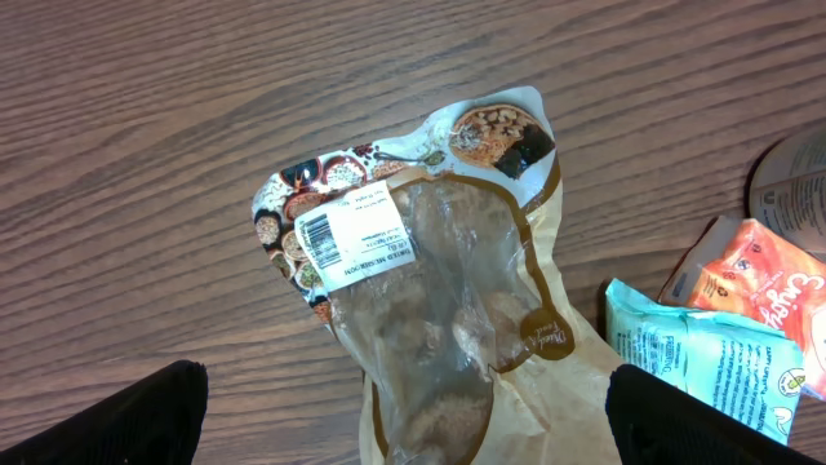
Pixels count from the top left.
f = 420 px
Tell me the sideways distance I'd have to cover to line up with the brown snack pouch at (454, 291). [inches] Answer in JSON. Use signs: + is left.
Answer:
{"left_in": -0.8}
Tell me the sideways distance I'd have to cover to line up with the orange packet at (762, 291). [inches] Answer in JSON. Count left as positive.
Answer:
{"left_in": -5.9}
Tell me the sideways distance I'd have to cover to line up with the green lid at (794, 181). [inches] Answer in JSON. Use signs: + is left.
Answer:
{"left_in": -6.5}
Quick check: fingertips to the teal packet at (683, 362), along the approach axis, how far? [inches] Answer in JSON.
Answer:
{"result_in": 2.5}
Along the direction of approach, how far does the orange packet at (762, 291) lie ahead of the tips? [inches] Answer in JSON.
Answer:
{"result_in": 3.2}
